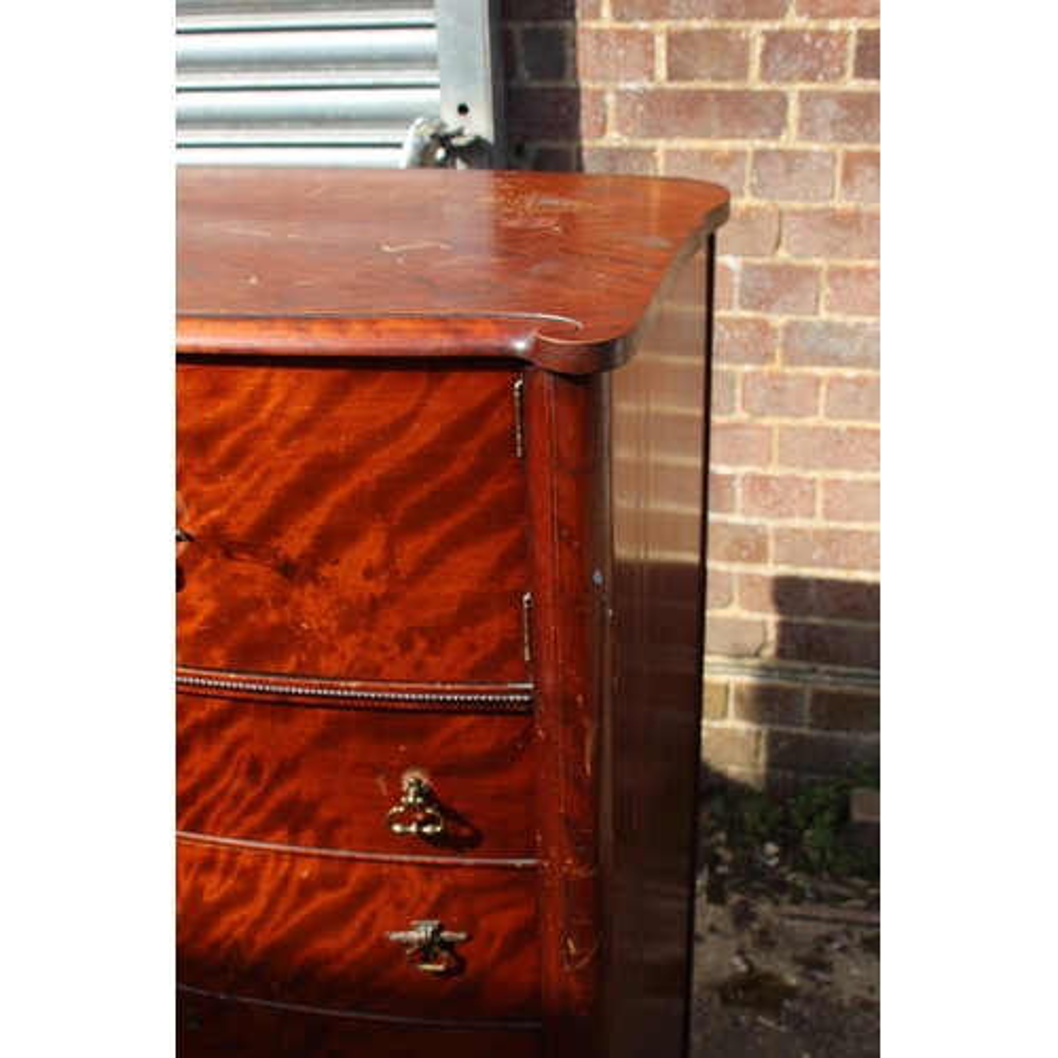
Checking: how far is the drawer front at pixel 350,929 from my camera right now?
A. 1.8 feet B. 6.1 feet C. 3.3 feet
B.
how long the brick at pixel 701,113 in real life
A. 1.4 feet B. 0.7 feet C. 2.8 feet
B.
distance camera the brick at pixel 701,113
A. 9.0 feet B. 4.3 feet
A.
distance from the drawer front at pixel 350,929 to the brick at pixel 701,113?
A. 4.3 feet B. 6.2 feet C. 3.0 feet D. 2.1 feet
A.
